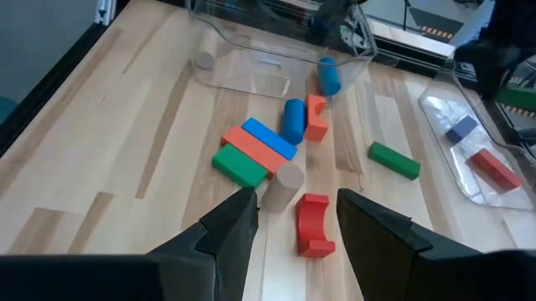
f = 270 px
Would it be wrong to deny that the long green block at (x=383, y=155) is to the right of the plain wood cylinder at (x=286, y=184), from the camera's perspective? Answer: yes
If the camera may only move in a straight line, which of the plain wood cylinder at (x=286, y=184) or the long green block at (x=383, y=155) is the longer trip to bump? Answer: the long green block
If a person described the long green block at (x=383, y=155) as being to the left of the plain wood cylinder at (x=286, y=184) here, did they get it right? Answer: no
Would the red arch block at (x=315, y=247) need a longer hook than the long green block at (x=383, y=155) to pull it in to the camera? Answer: no
